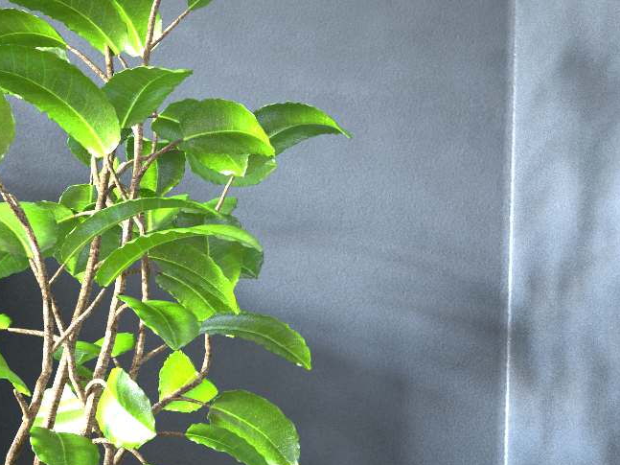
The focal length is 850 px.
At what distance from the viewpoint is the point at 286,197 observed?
7.48 ft

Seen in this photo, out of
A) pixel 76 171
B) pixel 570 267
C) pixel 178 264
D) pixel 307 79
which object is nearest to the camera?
pixel 178 264

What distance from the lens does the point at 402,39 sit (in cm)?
247

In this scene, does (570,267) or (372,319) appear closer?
(570,267)

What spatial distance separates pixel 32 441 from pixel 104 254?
0.51 metres

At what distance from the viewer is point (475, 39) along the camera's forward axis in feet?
8.29

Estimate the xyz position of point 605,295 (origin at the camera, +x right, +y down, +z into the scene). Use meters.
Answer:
(0.66, 0.14, 1.85)

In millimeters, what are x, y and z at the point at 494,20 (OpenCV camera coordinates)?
(553, -631, 2555)

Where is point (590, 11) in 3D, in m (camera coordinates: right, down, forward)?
(0.70, -0.55, 2.11)

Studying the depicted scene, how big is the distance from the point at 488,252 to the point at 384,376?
0.47 meters

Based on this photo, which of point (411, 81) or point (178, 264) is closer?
point (178, 264)

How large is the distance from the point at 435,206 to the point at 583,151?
46 cm

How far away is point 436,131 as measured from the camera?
242 cm

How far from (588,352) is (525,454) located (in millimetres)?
388

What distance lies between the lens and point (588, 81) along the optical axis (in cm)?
207

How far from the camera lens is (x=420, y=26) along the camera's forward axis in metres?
2.50

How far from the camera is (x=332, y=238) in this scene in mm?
2278

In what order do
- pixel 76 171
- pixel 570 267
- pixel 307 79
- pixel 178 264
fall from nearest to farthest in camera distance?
pixel 178 264 → pixel 570 267 → pixel 76 171 → pixel 307 79

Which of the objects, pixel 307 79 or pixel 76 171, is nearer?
pixel 76 171

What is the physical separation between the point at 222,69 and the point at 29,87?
103 cm

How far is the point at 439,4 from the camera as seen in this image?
253 cm

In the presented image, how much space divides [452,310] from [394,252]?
23 centimetres

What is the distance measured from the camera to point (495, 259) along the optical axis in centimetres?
236
